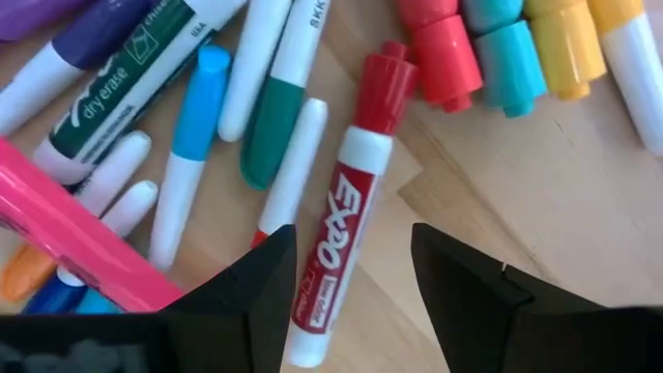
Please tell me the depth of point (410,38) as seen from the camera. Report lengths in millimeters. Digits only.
109
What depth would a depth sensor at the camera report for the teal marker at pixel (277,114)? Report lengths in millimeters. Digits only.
112
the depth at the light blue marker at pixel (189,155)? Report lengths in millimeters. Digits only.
115
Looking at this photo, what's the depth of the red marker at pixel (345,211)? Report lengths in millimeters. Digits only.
114
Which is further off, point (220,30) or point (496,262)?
point (220,30)
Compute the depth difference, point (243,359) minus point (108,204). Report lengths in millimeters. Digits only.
-66
